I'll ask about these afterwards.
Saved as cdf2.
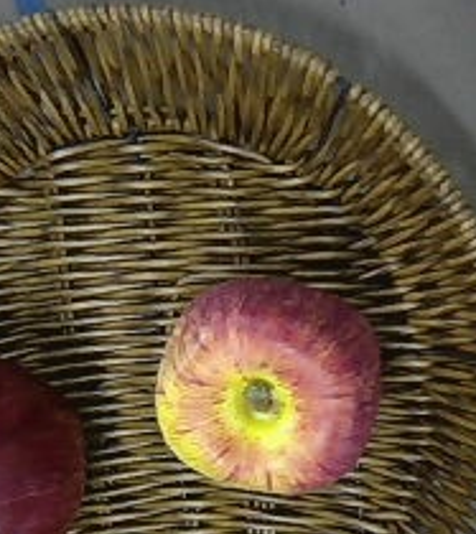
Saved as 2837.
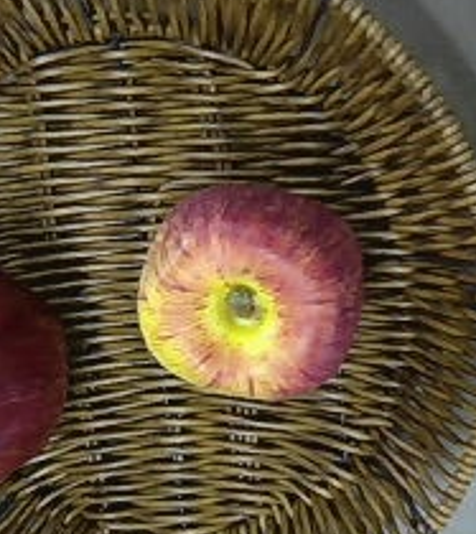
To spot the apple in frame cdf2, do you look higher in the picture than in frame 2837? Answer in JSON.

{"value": "no"}

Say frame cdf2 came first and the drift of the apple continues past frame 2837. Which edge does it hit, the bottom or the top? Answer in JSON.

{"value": "the top"}

